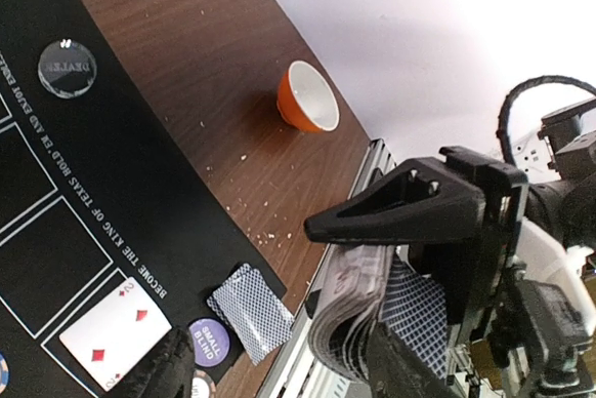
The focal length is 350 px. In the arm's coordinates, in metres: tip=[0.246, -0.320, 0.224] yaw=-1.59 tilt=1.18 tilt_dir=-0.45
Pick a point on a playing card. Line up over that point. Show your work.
Playing card: pixel (115, 334)
Where the gripper would land: (91, 336)
Error right in the picture ~ 0.020 m
Error up in the picture ~ 0.005 m
Picture right, in the arm's axes = (cos(yaw), sin(yaw)) = (cos(-1.59), sin(-1.59)) = (-0.019, -1.000)
Picture up, in the arm's axes = (-sin(yaw), cos(yaw)) = (1.000, -0.019)
Move = error right * picture right + error up * picture up = 0.020 * (-0.019, -1.000) + 0.005 * (1.000, -0.019) = (0.005, -0.020) m
New position = tip + move = (0.246, -0.320) + (0.005, -0.020) = (0.251, -0.340) m
Distance to move = sqrt(0.005**2 + (-0.020)**2) = 0.021 m
Already lined up (within 0.02 m)? 0.021 >= 0.02, so no
